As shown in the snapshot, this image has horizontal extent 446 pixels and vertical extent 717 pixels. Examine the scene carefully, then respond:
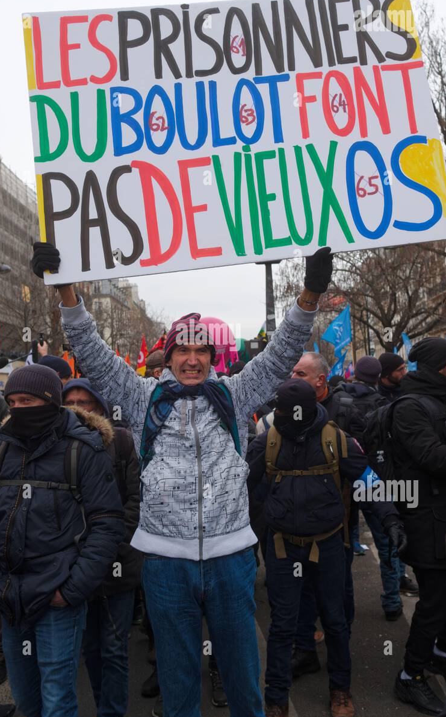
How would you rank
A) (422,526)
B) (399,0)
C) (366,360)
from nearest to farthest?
(399,0) < (422,526) < (366,360)

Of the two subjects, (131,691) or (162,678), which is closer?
(162,678)

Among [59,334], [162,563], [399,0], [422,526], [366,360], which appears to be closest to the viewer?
[162,563]

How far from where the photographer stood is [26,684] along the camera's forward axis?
2.69 m

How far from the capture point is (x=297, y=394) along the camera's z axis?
3438 millimetres

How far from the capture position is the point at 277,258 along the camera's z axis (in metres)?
2.70

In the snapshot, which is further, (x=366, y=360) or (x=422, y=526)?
(x=366, y=360)

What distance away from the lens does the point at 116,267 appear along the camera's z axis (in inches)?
104

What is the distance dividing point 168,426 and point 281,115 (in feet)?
4.88

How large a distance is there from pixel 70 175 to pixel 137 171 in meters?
0.29

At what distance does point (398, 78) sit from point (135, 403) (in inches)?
74.0

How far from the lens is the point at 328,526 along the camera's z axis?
3468 millimetres

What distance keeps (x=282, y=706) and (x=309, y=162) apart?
109 inches

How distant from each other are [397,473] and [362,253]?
24.2 m

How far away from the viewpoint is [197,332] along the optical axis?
266 cm

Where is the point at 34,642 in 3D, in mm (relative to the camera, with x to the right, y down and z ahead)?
(-802, 1208, 2700)

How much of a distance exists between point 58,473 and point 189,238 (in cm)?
115

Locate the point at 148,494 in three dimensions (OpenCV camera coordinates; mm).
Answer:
(-295, 539, 2521)

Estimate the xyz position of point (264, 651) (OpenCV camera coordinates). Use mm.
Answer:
(282, 1993, 4352)

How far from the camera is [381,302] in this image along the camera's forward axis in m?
28.3

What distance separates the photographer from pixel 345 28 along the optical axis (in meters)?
2.96

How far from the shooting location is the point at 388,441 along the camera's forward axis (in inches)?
151

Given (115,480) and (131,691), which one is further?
(131,691)
